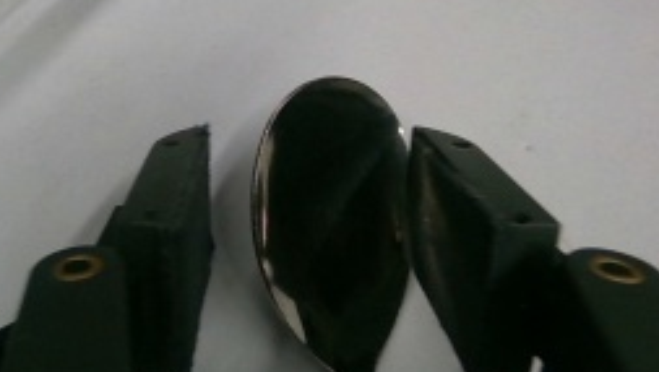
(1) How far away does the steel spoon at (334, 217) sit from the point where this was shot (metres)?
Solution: The steel spoon at (334, 217) sits about 0.088 m away.
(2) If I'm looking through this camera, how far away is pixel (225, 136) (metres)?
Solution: 0.119 m, roughly.
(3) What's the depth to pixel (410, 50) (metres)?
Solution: Depth: 0.137 m.
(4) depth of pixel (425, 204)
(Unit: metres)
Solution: Depth: 0.088 m.
